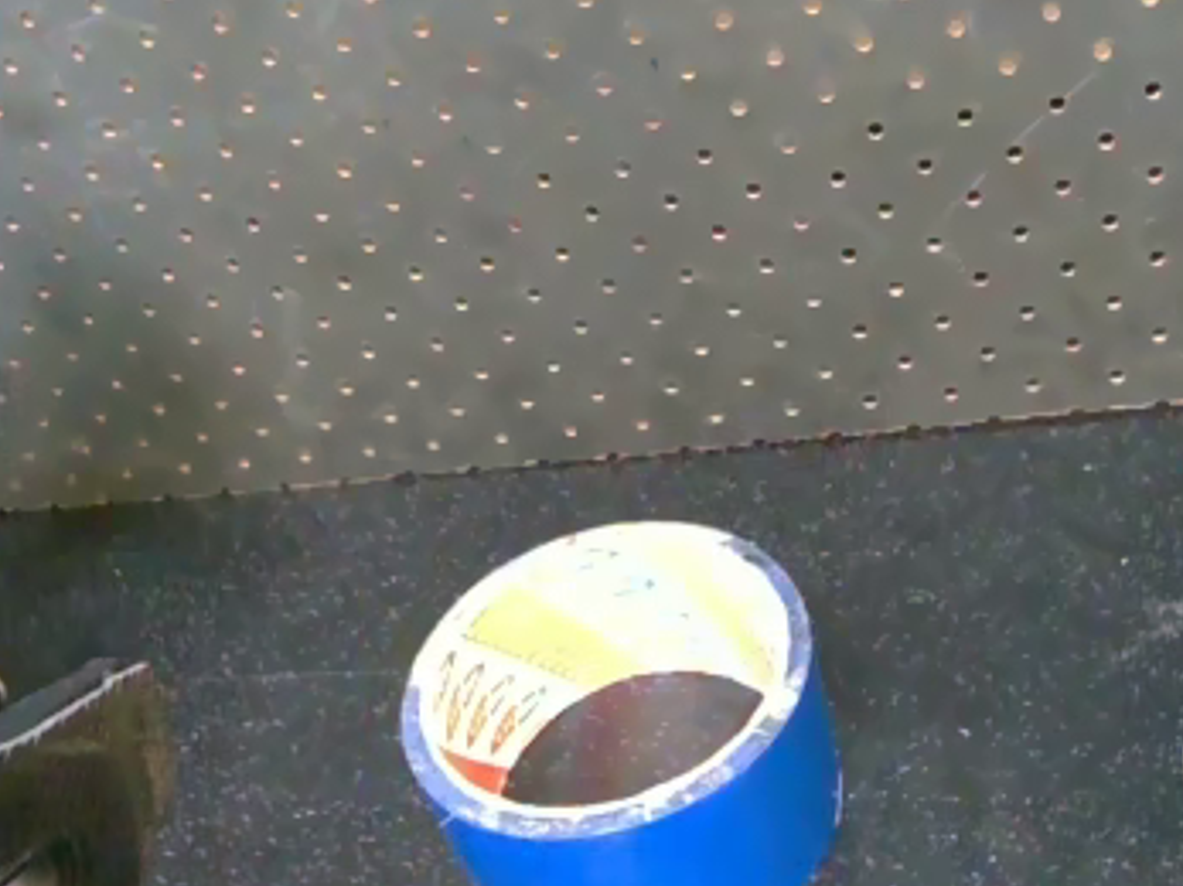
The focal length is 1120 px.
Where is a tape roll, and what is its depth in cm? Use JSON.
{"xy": [611, 720], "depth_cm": 28.8}
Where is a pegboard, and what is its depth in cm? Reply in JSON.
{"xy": [901, 69], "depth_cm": 31.8}
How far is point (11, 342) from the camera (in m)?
0.413
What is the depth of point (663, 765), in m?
0.274
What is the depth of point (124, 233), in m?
0.385
